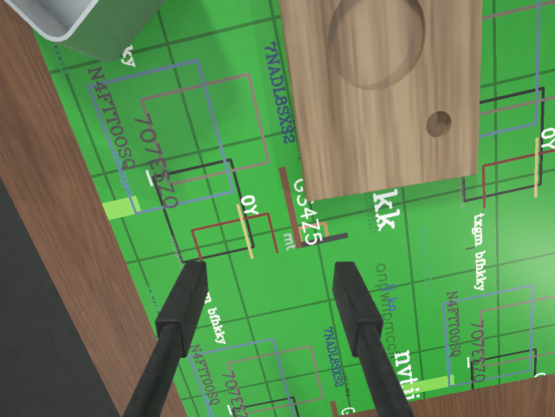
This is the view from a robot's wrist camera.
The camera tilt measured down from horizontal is 74°.
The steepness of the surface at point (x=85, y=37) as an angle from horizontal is 90°.
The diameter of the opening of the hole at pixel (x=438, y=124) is 1.3 cm.
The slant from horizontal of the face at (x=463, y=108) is 0°.
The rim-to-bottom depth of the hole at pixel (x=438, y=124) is 0.4 cm.
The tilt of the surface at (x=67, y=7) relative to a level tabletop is 0°.
